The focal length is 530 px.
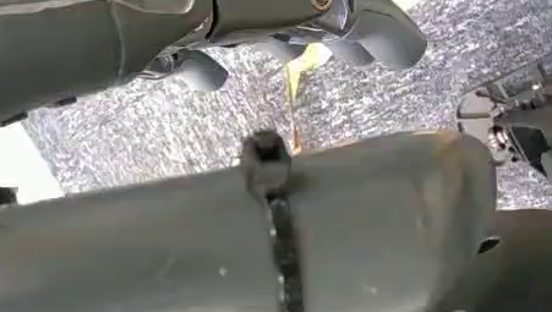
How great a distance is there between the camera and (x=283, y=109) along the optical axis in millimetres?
776

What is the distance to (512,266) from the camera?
0.397 ft

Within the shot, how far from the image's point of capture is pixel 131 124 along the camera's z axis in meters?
0.946

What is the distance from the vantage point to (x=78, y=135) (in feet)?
3.386

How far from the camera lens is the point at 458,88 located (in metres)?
0.626

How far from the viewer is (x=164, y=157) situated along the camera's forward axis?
36.80 inches

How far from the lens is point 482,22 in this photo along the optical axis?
58.8 centimetres

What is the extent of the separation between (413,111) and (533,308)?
581 mm

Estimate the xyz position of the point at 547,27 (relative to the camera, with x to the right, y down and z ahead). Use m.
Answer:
(0.288, -0.136, 0.554)

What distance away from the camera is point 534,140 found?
48.1 centimetres

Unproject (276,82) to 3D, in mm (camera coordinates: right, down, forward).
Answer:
(1, -104, 764)

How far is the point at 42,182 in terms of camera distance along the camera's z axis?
1151mm

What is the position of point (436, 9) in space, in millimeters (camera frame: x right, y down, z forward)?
(185, -168, 609)
